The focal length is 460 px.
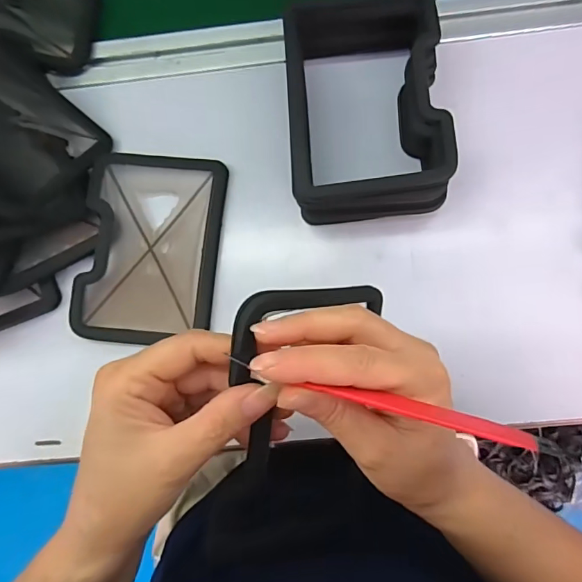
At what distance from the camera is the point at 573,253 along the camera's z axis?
323mm

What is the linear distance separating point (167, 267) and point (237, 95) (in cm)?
15.2

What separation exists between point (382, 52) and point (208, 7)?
16.3cm

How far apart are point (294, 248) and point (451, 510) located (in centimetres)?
20.4

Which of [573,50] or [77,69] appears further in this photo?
[77,69]

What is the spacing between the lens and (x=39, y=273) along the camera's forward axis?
0.37 m

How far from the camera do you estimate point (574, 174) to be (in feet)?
1.08

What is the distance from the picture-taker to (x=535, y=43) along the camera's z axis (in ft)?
1.16

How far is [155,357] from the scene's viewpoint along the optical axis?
217 mm

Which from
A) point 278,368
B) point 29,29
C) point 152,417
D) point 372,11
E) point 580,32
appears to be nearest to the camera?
point 278,368

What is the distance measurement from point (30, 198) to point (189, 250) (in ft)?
0.39

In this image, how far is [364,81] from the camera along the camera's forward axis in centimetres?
36.1

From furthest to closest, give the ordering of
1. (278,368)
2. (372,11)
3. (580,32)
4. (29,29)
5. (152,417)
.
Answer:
1. (29,29)
2. (580,32)
3. (372,11)
4. (152,417)
5. (278,368)

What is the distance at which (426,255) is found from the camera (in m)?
0.35

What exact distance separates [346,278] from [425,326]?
0.230 feet

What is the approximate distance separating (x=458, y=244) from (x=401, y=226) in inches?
1.78

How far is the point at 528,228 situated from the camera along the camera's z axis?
1.086ft

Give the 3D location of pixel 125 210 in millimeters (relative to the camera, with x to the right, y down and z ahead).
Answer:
(-127, -65, 375)

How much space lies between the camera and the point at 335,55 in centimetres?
36.7

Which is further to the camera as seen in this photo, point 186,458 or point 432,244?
point 432,244

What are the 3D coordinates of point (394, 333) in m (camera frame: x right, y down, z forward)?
(0.049, 0.019, 0.214)

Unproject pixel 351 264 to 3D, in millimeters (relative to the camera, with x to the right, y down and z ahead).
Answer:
(48, -21, 353)

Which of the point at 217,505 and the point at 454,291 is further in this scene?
the point at 217,505
